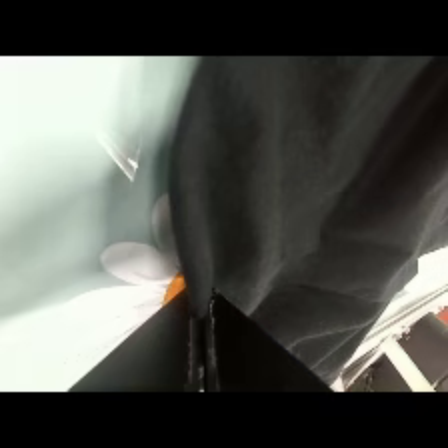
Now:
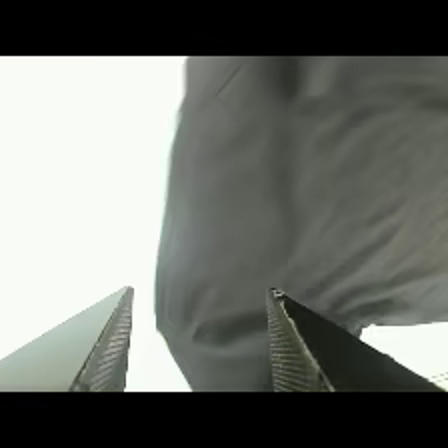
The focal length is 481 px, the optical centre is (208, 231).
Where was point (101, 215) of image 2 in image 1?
out of view
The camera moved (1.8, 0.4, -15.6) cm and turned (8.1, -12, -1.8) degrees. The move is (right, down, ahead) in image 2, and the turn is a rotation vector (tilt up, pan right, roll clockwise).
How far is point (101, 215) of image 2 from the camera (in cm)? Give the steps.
Match in image 1: out of view, so can't triangulate
Depth by eye ≈ 25.1 cm
